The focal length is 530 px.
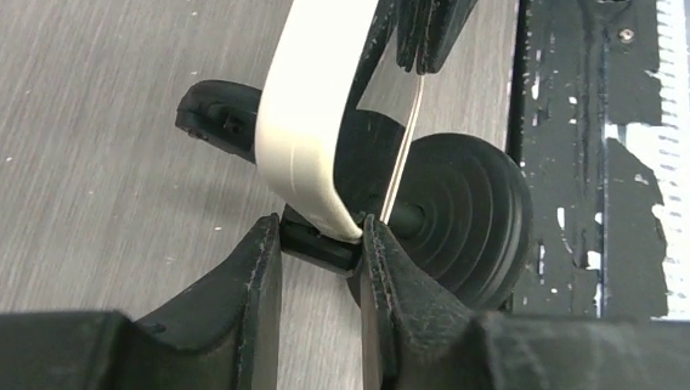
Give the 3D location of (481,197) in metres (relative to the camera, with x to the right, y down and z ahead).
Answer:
(0.069, 0.001, 0.269)

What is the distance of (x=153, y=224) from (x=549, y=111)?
0.913ft

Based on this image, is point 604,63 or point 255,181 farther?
point 604,63

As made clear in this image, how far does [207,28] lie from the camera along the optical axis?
1.140 feet

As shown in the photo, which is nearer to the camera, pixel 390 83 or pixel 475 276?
pixel 475 276

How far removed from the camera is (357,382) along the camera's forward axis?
30.9 cm

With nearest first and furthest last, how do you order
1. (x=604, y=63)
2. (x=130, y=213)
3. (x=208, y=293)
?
1. (x=208, y=293)
2. (x=130, y=213)
3. (x=604, y=63)

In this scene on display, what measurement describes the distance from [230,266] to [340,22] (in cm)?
5.3

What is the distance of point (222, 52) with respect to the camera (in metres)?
0.345

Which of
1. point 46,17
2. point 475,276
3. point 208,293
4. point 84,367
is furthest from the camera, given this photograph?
point 46,17

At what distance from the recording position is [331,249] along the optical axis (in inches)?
5.56

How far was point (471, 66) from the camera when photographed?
0.375m

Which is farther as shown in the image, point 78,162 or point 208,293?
point 78,162

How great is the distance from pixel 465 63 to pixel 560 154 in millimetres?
91

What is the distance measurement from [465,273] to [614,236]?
5.98 inches

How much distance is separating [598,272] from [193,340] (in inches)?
13.37

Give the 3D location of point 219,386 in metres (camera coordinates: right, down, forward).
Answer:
(-0.015, 0.023, 0.065)

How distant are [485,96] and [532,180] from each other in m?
0.067

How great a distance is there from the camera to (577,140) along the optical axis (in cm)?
37.2

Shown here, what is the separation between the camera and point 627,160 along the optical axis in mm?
373

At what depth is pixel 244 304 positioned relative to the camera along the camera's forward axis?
3.42 inches

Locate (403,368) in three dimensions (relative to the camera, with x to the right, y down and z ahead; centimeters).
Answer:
(0.7, 2.1, 6.5)

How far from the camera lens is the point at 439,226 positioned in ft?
0.897
